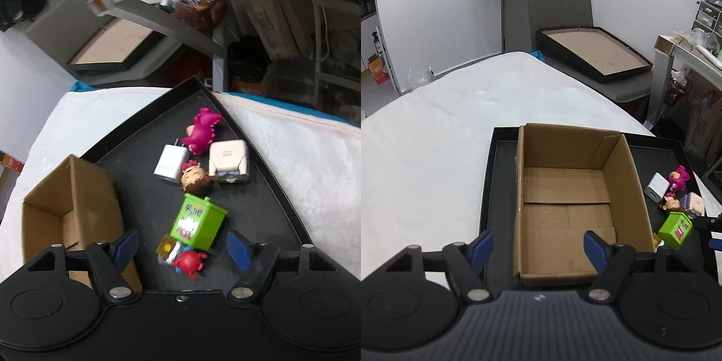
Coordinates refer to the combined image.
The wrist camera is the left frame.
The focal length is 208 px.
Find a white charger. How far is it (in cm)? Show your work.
Position in the image: (172, 163)
Edge pixels: (166, 178), (179, 146)
Span in pixels = sqrt((179 - 166)^2 + (178 - 146)^2) = 35 px
Actual span: about 4.6 cm
Distance = focal length * actual span / span in pixels = 208 * 4.6 / 35 = 27.3 cm
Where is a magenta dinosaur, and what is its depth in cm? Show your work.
Position in the image: (202, 130)
Edge pixels: (191, 125), (214, 139)
Span in pixels = sqrt((214 - 191)^2 + (139 - 125)^2) = 27 px
Actual span: about 3.3 cm
Distance = focal length * actual span / span in pixels = 208 * 3.3 / 27 = 25.4 cm
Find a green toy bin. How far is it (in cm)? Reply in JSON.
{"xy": [198, 221], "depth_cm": 19.4}
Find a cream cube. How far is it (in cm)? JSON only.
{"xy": [227, 161], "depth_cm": 20.7}
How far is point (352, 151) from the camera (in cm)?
17.5
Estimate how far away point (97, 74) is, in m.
0.580
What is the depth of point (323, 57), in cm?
36.7
